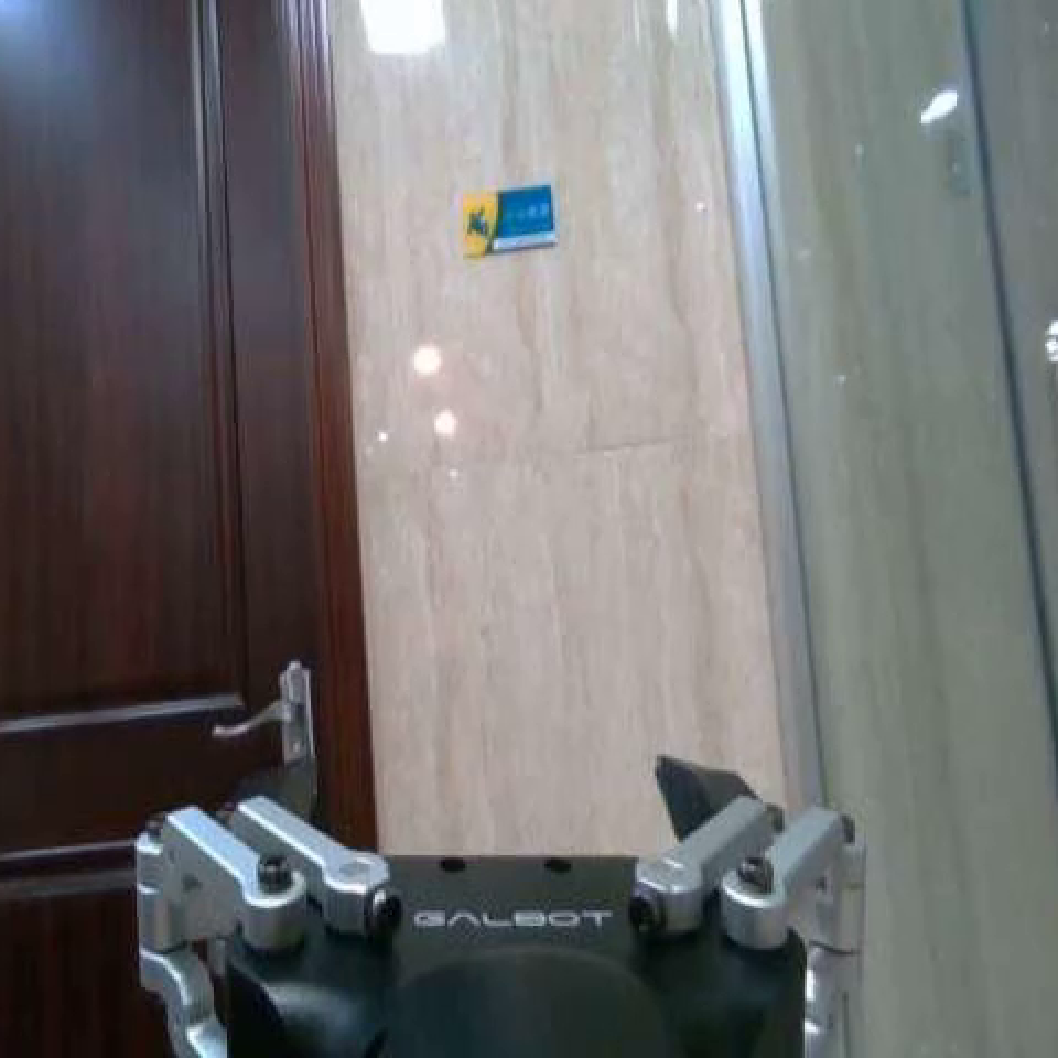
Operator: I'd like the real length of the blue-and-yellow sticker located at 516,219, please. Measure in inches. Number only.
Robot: 4.8
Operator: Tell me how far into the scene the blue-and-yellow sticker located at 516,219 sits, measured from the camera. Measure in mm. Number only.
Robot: 956
